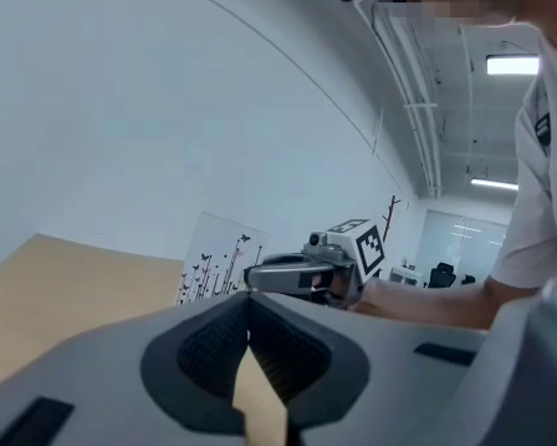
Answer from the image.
Input: Estimate how far the spot at pixel (303, 59) lies from the spot at pixel (389, 148) in the physical scene. I need it in inches. Format: JSON
Output: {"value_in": 72.7}
Input: Which of these two is further from the camera: the spot at pixel (240, 39), the spot at pixel (303, 59)? Format: JSON
Output: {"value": "spot at pixel (303, 59)"}
Input: Can you tell me whether the spot at pixel (303, 65) or the spot at pixel (154, 113) is closer to the camera? Format: JSON
Output: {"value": "spot at pixel (154, 113)"}
Input: Tell me which of the spot at pixel (312, 40) and the spot at pixel (389, 148) sits nearer to the lens. Format: JSON
Output: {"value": "spot at pixel (312, 40)"}
